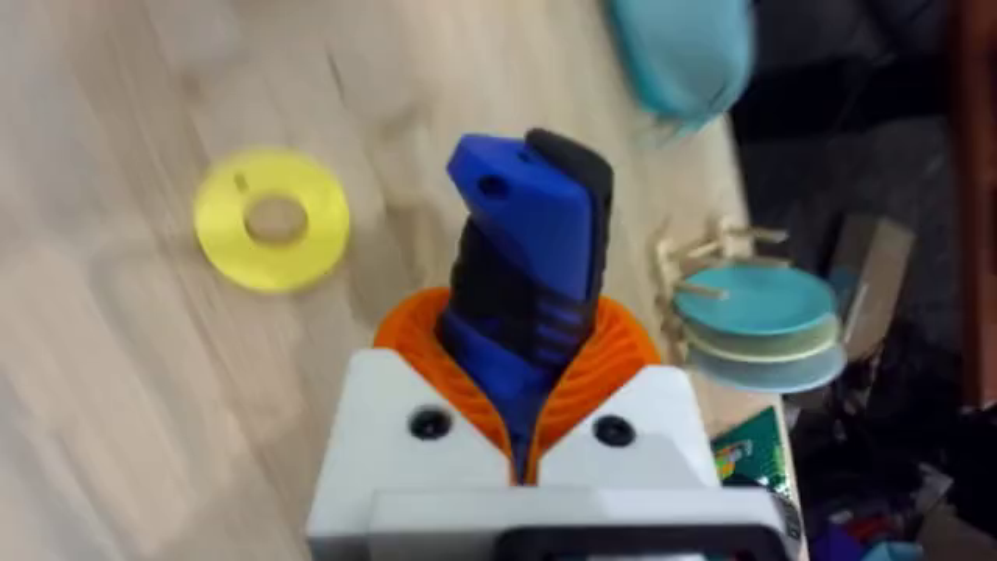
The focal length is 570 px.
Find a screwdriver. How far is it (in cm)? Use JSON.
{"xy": [522, 289], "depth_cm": 15.2}
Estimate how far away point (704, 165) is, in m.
0.511
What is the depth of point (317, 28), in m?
0.365
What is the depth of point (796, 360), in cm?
41.4
